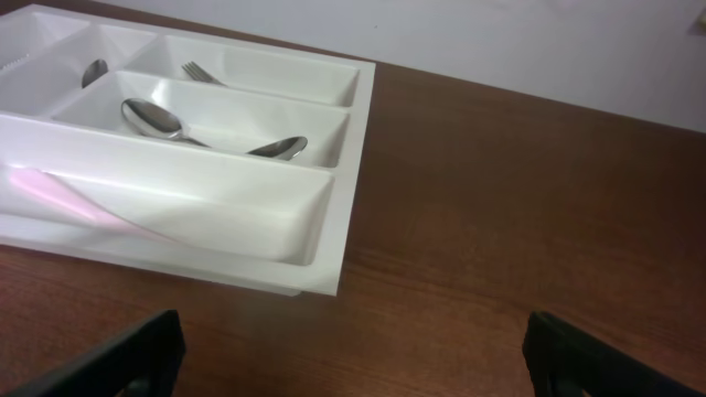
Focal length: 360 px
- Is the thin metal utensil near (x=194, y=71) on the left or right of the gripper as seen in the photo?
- Left.
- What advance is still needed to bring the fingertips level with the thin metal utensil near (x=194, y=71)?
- ~0.402 metres.
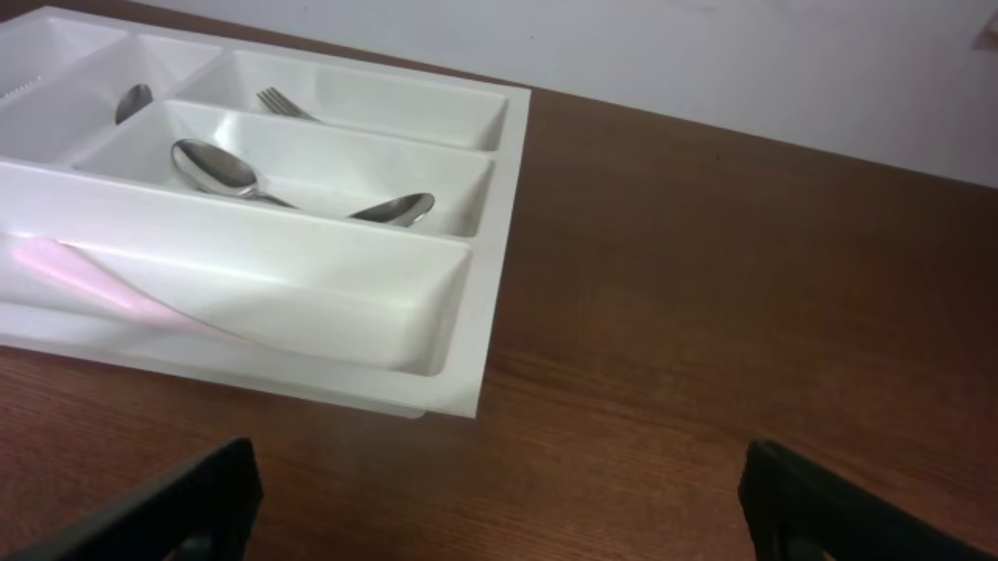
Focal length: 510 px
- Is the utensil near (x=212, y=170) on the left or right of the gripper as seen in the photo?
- Left.
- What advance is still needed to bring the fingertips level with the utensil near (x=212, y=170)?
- ~0.279 metres.
